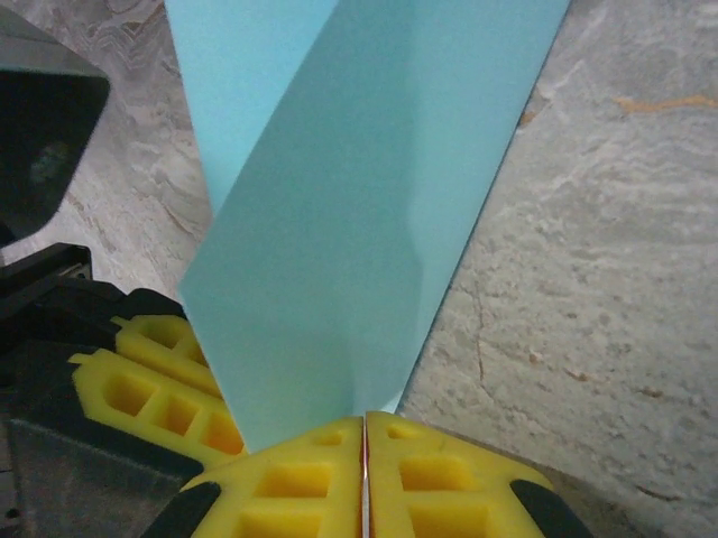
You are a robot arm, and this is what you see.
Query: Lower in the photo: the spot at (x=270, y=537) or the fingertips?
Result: The spot at (x=270, y=537) is lower in the photo.
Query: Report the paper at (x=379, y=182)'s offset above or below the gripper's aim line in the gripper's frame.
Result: I'd say 0.052 m up.
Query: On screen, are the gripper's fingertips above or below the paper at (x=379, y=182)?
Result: In the 2D image, the gripper's fingertips are below the paper at (x=379, y=182).
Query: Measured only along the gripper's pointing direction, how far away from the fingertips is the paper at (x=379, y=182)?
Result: 0.009 m more.
